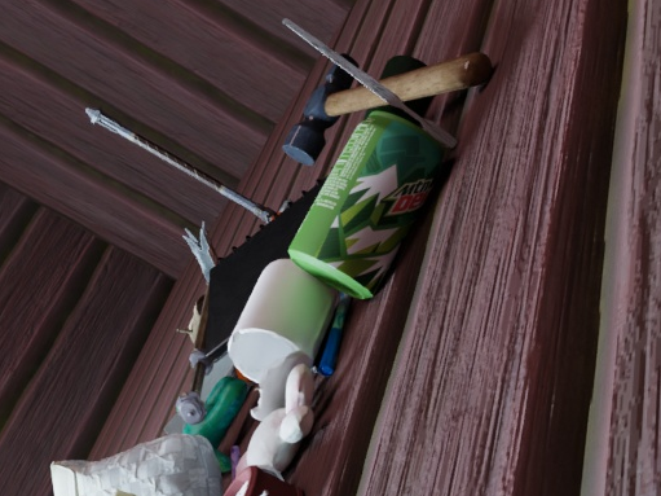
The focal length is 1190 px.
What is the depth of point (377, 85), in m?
1.014
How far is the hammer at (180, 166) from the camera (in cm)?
146.8
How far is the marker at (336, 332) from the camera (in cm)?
105.7
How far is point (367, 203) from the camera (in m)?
0.971
